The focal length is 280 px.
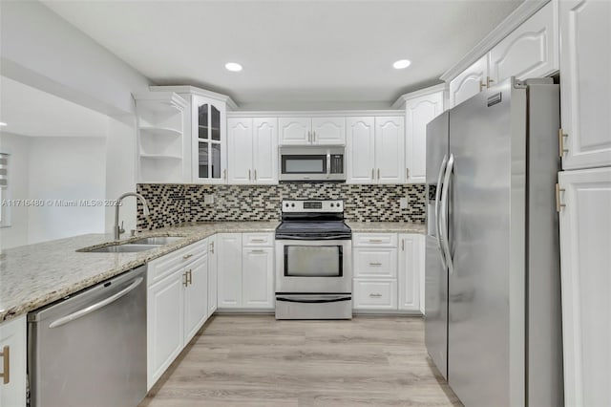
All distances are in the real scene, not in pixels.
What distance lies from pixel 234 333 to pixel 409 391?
1491mm

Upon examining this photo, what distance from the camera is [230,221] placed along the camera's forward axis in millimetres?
3562

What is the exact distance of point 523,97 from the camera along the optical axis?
3.82 ft

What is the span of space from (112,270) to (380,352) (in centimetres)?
194

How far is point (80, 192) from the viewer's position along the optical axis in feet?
20.9

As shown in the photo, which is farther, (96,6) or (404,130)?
(404,130)

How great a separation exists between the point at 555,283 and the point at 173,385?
85.6 inches

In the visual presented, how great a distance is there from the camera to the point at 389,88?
306 cm

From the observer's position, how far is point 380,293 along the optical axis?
2877mm

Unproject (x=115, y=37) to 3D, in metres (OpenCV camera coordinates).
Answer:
(-1.40, -1.22, 2.06)

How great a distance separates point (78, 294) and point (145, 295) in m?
0.48

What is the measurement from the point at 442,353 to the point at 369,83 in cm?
249

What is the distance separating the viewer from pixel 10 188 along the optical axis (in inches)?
238

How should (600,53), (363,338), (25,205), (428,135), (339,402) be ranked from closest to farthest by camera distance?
1. (600,53)
2. (339,402)
3. (428,135)
4. (363,338)
5. (25,205)

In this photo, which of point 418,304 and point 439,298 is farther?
point 418,304

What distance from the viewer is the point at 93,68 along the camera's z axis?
82.4 inches

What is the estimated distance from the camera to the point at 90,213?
6562 mm

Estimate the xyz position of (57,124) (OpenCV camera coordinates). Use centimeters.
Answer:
(-442, -141, 500)

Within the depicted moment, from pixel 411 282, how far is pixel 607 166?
2102mm

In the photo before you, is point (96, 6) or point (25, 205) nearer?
point (96, 6)

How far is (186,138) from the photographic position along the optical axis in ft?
9.47

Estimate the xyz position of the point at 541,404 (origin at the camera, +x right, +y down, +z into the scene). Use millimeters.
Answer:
(991, 843, 1174)

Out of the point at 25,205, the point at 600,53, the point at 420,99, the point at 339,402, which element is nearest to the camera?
the point at 600,53
